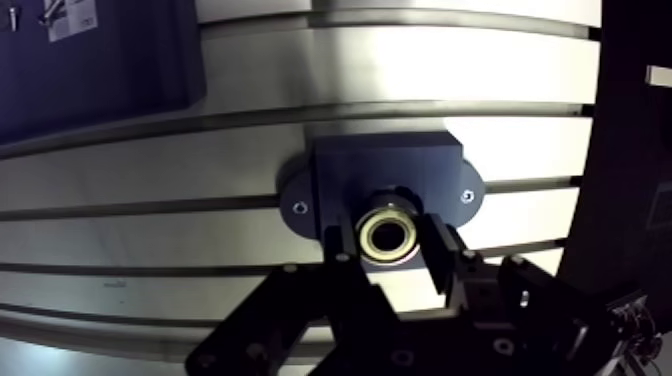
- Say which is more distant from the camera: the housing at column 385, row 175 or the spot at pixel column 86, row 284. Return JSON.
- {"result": "spot at pixel column 86, row 284"}
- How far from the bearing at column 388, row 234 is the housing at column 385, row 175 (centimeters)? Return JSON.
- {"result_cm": 2.9}
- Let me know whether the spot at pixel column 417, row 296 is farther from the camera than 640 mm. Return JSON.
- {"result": false}
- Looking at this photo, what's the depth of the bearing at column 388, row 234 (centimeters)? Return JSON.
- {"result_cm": 18.1}
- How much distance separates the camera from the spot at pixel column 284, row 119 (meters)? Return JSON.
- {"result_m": 0.205}
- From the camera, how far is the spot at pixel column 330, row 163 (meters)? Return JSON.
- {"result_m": 0.184}
